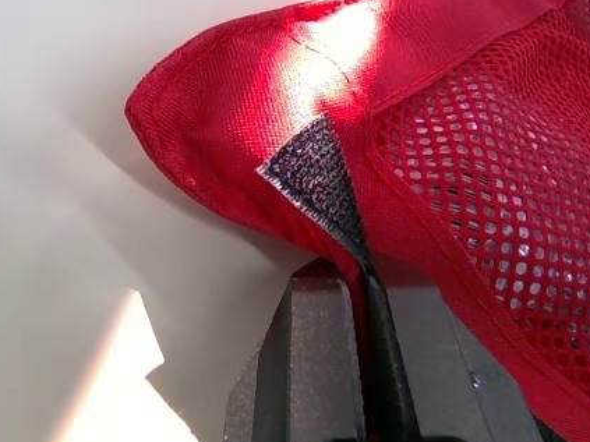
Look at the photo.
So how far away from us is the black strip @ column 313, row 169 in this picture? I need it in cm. 9.3 centimetres
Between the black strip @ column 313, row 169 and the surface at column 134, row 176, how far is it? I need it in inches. 1.4 inches
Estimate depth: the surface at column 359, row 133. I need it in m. 0.108 metres
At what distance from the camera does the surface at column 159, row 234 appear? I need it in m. 0.100 metres
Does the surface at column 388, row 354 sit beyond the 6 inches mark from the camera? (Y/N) N
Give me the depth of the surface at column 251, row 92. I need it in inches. 3.9 inches
